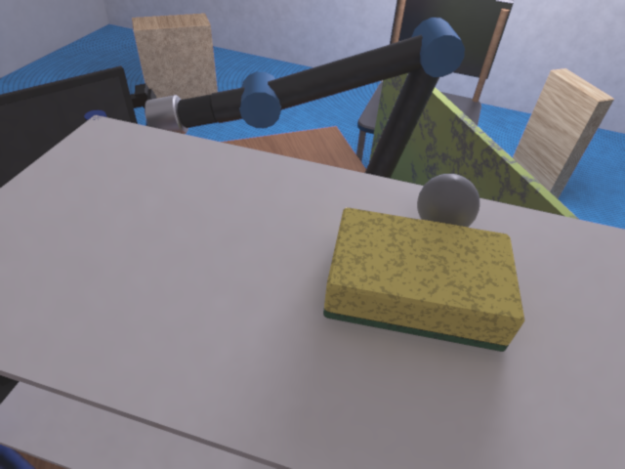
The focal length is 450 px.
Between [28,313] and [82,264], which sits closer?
[28,313]

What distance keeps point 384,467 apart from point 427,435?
28 mm

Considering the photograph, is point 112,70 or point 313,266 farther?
point 112,70

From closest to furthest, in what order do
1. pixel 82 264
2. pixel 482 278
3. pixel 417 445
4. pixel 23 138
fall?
pixel 417 445 → pixel 482 278 → pixel 82 264 → pixel 23 138

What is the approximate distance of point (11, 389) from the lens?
0.739m

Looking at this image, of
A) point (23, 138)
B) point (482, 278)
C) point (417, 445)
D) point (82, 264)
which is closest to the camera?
point (417, 445)

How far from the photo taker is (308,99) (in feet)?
2.182

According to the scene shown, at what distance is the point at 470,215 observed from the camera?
302 mm

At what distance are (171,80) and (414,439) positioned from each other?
270.0 cm

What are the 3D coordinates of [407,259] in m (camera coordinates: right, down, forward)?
(0.056, 0.015, 0.265)

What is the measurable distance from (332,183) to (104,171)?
0.602 ft

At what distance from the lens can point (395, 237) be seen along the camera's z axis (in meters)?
0.278

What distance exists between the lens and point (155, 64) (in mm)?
2496

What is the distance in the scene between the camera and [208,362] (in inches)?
9.65

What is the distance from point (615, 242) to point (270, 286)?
255 millimetres

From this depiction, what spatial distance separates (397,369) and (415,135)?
1.071 metres

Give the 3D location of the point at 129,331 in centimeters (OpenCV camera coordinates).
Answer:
(-10.5, 5.6, 25.6)

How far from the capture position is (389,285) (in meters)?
0.250

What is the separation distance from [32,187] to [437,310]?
12.08 inches

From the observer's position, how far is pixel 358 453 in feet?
0.707

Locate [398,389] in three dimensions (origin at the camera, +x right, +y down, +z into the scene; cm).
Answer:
(4.6, 8.3, 24.0)

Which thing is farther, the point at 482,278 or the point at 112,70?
the point at 112,70

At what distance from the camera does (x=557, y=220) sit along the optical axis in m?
0.345
